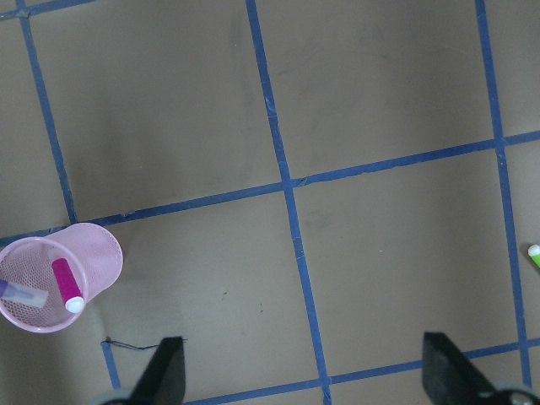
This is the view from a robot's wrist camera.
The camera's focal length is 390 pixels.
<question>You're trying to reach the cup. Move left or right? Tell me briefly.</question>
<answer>left</answer>
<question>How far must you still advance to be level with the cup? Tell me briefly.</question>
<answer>The cup is 211 millimeters ahead.</answer>
